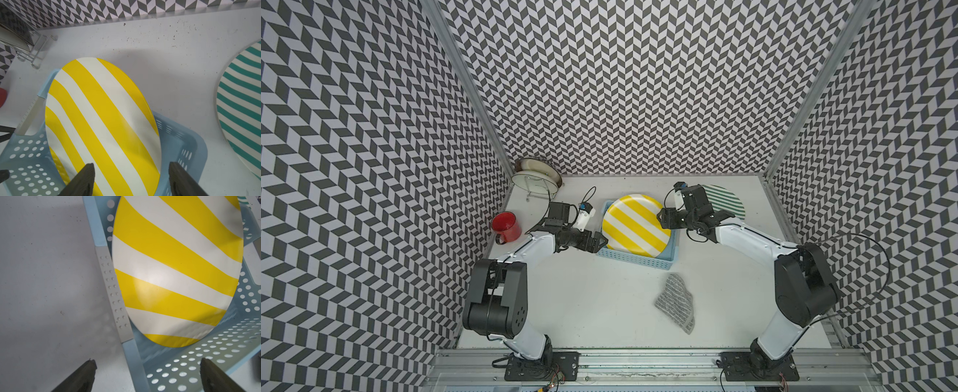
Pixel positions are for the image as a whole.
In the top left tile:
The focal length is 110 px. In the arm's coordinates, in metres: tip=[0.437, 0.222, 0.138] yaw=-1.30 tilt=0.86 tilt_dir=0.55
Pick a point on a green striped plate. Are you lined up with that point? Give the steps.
Green striped plate: at (249, 111)
Spot straight below the gripper: (137, 159)
Gap right in the image ≈ 0.173 m
Gap up in the image ≈ 0.066 m
Image right, in the arm's axes = (cos(yaw), sin(yaw)) = (cos(-1.30), sin(-1.30)) = (0.267, -0.964)
Image up, in the arm's axes = (-sin(yaw), cos(yaw)) = (0.964, 0.267)
Move = gap right × image right + gap up × image up = 0.173 × (0.267, -0.964) + 0.066 × (0.964, 0.267) = (0.110, -0.149) m
New position = tip + move = (0.437, 0.222) + (0.110, -0.149) = (0.547, 0.073) m
Distance to move = √(0.110² + (-0.149)²) = 0.185 m
Lined up (within 0.02 m)? 0.185 ≥ 0.02, so no
